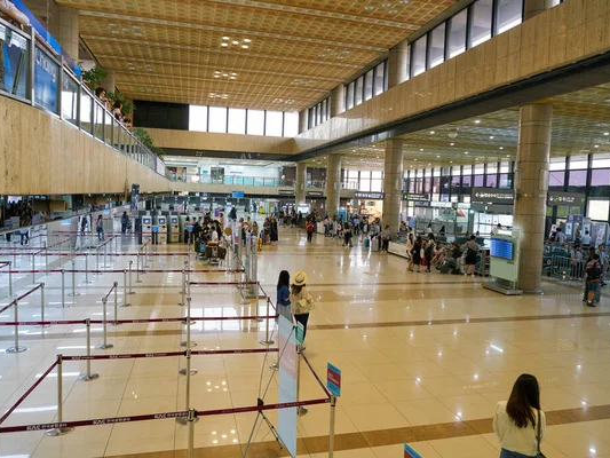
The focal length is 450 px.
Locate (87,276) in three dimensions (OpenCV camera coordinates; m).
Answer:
(-6.83, 1.49, 14.38)

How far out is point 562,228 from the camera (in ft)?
91.7

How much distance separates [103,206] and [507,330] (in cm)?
1041

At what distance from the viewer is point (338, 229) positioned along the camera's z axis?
30973 millimetres

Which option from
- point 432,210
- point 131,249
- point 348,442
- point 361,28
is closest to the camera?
point 348,442

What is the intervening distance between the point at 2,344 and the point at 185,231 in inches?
692

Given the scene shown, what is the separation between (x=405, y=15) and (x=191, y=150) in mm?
24373

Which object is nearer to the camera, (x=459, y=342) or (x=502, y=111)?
(x=459, y=342)

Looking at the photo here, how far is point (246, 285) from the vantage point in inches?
468

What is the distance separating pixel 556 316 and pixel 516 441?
885 centimetres

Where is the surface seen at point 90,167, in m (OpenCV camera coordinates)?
(-3.23, -0.93, 6.92)

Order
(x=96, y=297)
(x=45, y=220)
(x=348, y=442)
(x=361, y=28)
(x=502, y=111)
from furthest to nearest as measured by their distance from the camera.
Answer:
(x=361, y=28)
(x=502, y=111)
(x=96, y=297)
(x=45, y=220)
(x=348, y=442)

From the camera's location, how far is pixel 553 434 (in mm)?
5374

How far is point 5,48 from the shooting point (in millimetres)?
3651

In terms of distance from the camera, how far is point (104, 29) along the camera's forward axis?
68.9 feet

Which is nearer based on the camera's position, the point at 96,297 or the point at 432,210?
the point at 96,297

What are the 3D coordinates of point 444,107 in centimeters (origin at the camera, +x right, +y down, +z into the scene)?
(502, -438, 1602)

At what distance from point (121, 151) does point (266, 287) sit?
553 cm

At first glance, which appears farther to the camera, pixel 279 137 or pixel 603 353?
pixel 279 137

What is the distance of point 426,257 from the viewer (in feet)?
57.9

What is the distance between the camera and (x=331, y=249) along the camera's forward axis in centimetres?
2439

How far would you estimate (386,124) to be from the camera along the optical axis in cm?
2051

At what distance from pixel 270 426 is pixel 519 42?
11.6m
